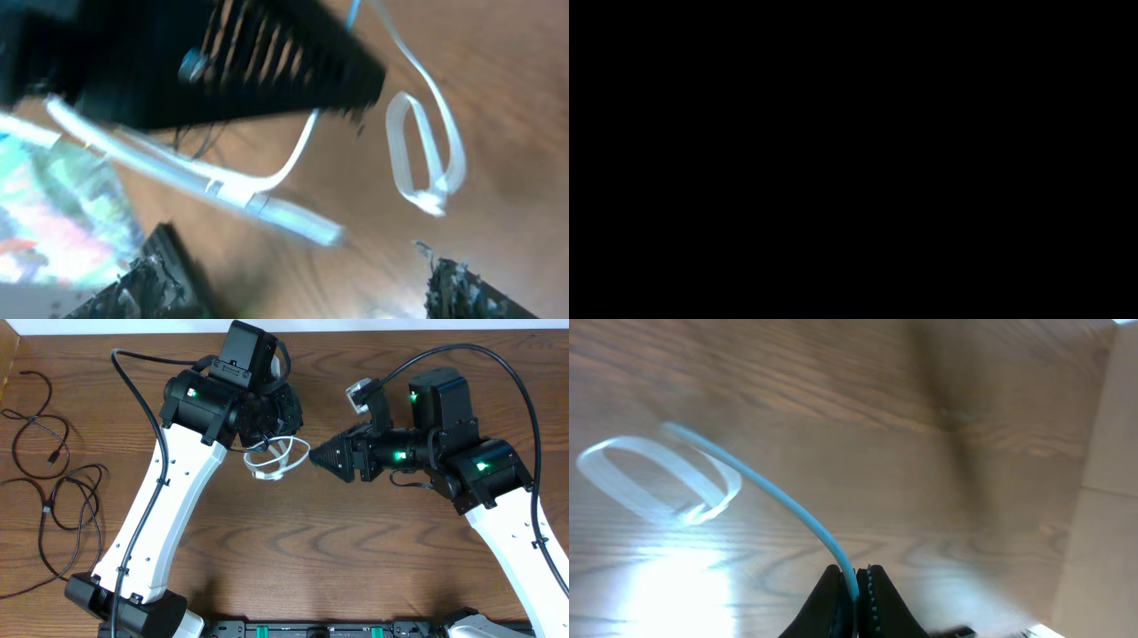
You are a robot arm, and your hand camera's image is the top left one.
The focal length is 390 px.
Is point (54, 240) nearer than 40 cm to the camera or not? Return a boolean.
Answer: False
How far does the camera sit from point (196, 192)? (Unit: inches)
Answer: 25.3 in.
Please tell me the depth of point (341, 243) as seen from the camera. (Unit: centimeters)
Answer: 44.5 cm.
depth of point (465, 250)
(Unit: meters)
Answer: 0.361 m.
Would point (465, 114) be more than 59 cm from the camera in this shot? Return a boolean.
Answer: False
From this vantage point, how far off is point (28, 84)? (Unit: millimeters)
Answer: 72 mm.
